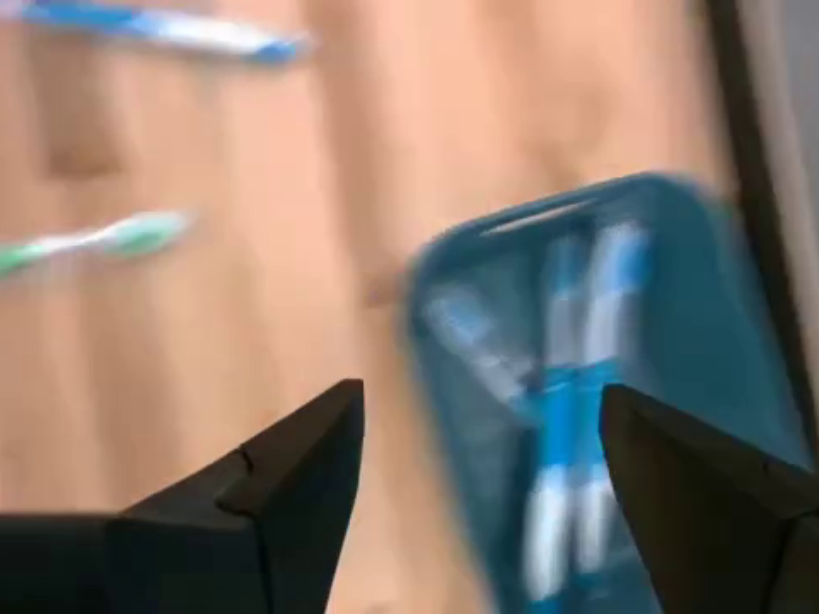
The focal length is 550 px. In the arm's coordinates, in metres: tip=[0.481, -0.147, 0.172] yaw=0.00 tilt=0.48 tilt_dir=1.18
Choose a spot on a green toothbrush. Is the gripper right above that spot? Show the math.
Green toothbrush: pixel (133, 237)
Spot straight below the gripper: (385, 372)
Gap right in the picture ≈ -0.121 m
Gap up in the picture ≈ 0.063 m
Picture right, in the arm's axes = (cos(yaw), sin(yaw)) = (cos(0.00), sin(0.00)) = (1.000, 0.000)
Picture up, in the arm's axes = (-sin(yaw), cos(yaw)) = (0.000, 1.000)
Move = gap right × picture right + gap up × picture up = -0.121 × (1.000, 0.000) + 0.063 × (0.000, 1.000) = (-0.121, 0.063) m
New position = tip + move = (0.481, -0.147) + (-0.121, 0.063) = (0.360, -0.084) m
Distance to move = √((-0.121)² + 0.063²) = 0.136 m
Lined up (within 0.02 m)? 0.136 ≥ 0.02, so no
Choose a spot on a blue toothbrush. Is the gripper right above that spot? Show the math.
Blue toothbrush: pixel (620, 256)
Spot straight below the gripper: (385, 372)
Gap right in the picture ≈ 0.119 m
Gap up in the picture ≈ 0.060 m
Picture right, in the arm's axes = (cos(yaw), sin(yaw)) = (cos(0.00), sin(0.00)) = (1.000, 0.000)
Picture up, in the arm's axes = (-sin(yaw), cos(yaw)) = (0.000, 1.000)
Move = gap right × picture right + gap up × picture up = 0.119 × (1.000, 0.000) + 0.060 × (0.000, 1.000) = (0.119, 0.060) m
New position = tip + move = (0.481, -0.147) + (0.119, 0.060) = (0.600, -0.087) m
Distance to move = √(0.119² + 0.060²) = 0.133 m
Lined up (within 0.02 m)? 0.133 ≥ 0.02, so no
